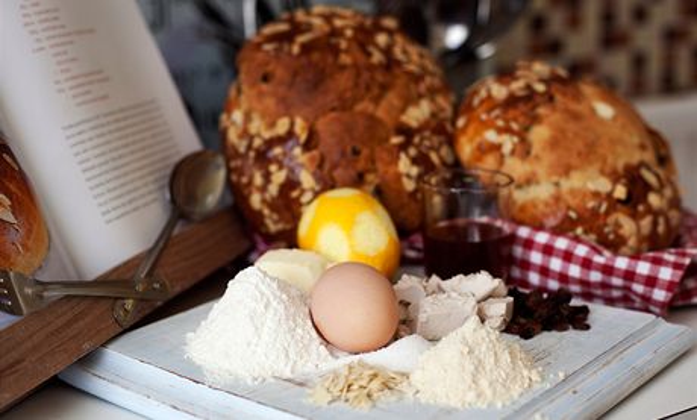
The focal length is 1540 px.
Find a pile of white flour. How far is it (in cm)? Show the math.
Position in the image: (256, 332)
Opposite edges: (187, 343), (311, 325)
Size in pixels = √((311 − 187)² + (343 − 325)²) = 125 px
True size ≈ 6.9 cm
Depth = focal length × true size / size in pixels = 1540 × 6.9 / 125 = 85.0 cm
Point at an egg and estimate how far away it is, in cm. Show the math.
Position in the image: (355, 307)
Opposite edges: (326, 270), (384, 344)
Size in pixels = √((384 − 326)² + (344 − 270)²) = 94 px
True size ≈ 5.2 cm
Depth = focal length × true size / size in pixels = 1540 × 5.2 / 94 = 85.2 cm
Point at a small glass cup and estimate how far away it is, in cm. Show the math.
Position in the image: (467, 222)
Opposite edges: (465, 170), (467, 273)
Size in pixels = √((467 − 465)² + (273 − 170)²) = 103 px
True size ≈ 6.6 cm
Depth = focal length × true size / size in pixels = 1540 × 6.6 / 103 = 98.7 cm
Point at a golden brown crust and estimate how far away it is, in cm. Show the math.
Position in the image: (334, 119)
Opposite edges: (228, 155), (443, 79)
Size in pixels = √((443 − 228)² + (155 − 79)²) = 228 px
True size ≈ 15.3 cm
Depth = focal length × true size / size in pixels = 1540 × 15.3 / 228 = 103.3 cm
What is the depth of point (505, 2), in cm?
122.5
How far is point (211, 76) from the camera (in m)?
1.21
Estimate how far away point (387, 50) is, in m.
1.06
